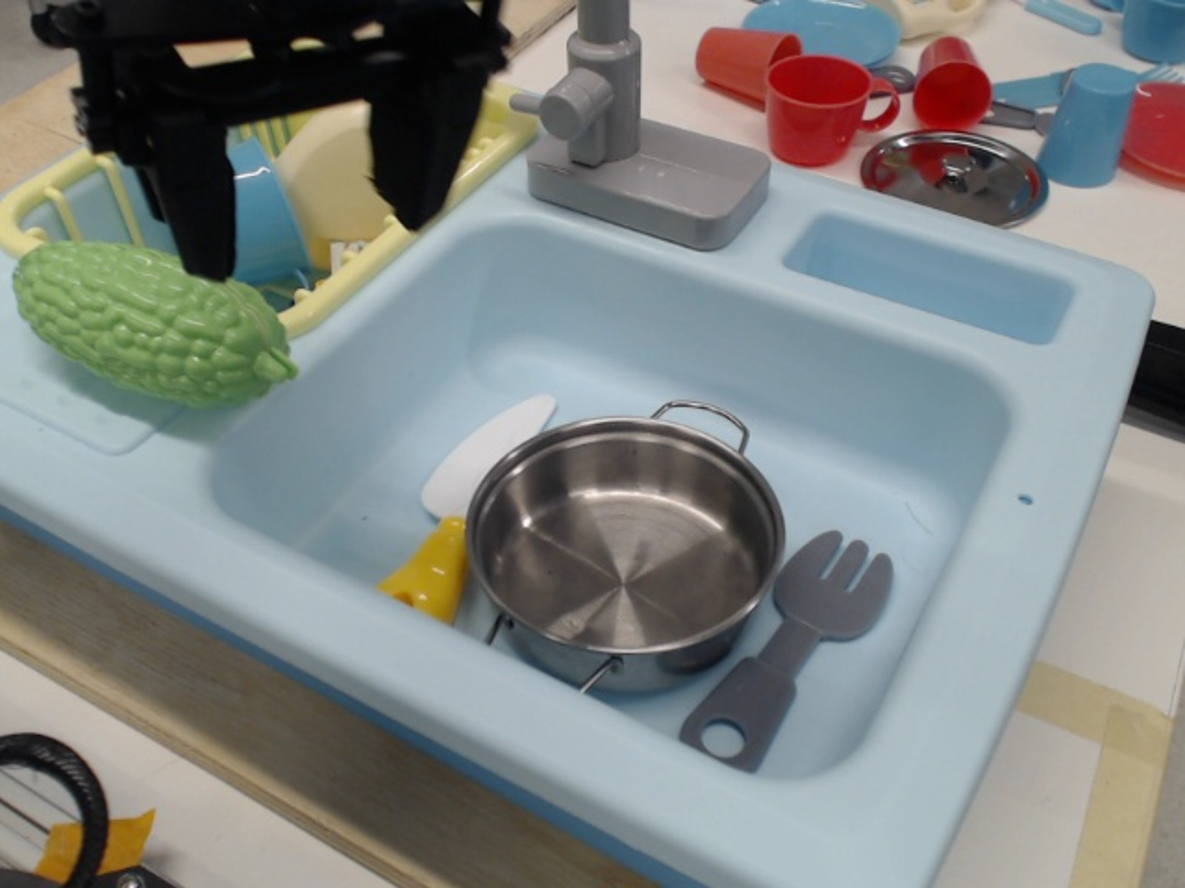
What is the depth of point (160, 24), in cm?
21.9
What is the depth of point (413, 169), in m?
0.28
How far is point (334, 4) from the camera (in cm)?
23.1
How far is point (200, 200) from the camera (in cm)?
24.5
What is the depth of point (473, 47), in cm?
26.2
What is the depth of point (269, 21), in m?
0.23
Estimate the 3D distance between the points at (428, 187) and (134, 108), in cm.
7.5
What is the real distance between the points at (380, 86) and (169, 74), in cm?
5.0
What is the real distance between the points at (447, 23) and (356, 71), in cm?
2.4
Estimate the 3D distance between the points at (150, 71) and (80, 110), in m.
0.02
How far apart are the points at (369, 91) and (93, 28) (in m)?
0.06
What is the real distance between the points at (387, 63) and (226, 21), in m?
0.04
